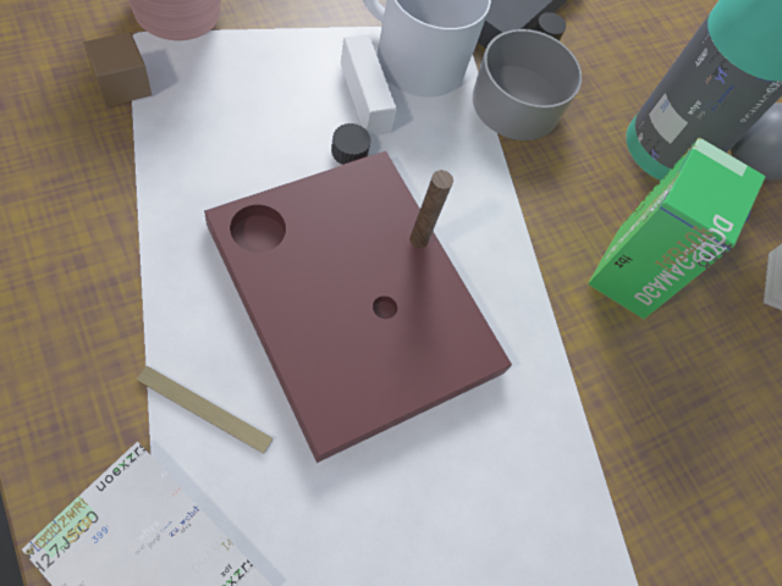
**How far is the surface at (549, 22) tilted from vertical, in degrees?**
90

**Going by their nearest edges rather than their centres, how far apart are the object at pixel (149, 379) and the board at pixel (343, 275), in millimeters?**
17

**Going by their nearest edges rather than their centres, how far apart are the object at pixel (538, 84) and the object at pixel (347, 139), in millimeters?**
92

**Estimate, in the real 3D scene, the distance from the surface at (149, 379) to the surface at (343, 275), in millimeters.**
128

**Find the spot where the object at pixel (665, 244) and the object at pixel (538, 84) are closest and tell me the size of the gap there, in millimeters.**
88

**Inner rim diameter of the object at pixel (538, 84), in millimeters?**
70

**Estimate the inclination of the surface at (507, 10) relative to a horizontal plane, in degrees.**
0

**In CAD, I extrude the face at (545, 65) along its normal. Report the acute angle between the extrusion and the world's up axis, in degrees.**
87

